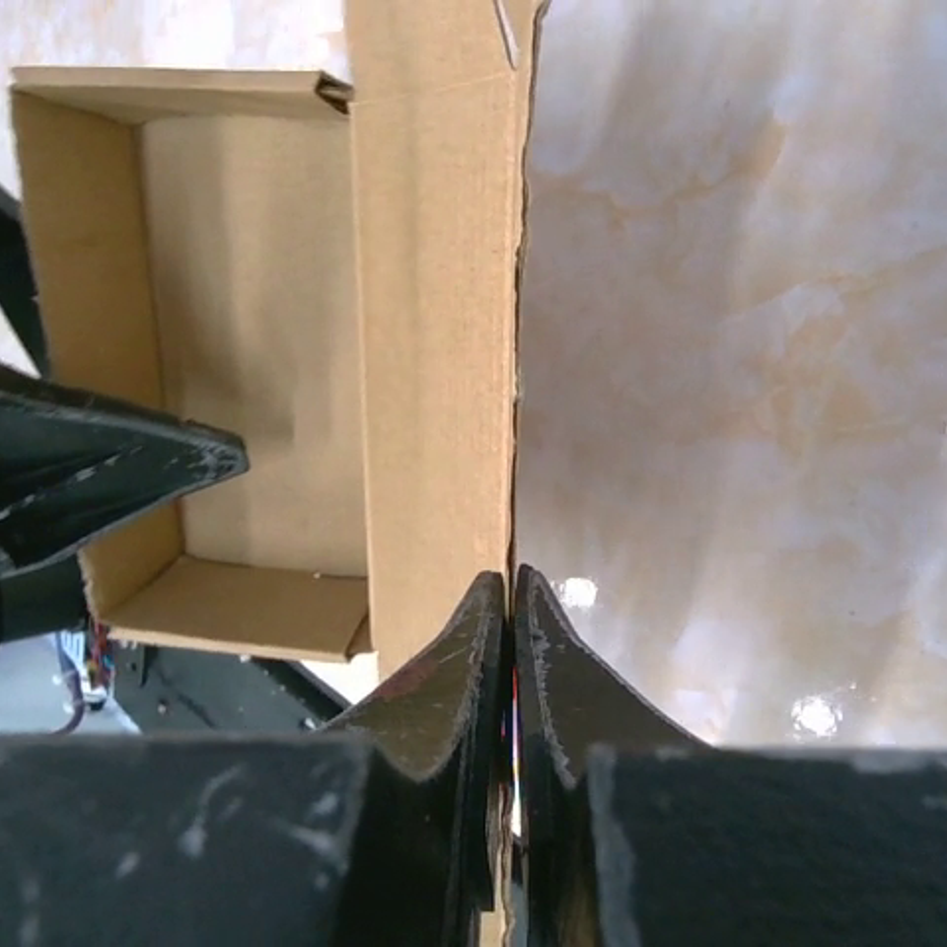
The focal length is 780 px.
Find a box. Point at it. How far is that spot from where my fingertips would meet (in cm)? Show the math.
Where the fingertips would meet: pixel (513, 585), depth ≈ 14.9 cm
Box: pixel (214, 216), depth ≈ 25.5 cm
Ahead = object depth − fingertip depth = 25.5 − 14.9 = 10.6 cm
Right of the fingertips ≈ -10.2 cm
Down from the fingertips ≈ -10.8 cm
Distance = √(ahead² + right² + down²) = √(10.6² + (-10.2)² + (-10.8)²) = 18.2 cm
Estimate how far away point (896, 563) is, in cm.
22.2
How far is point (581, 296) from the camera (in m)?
0.279
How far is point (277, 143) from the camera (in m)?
0.242
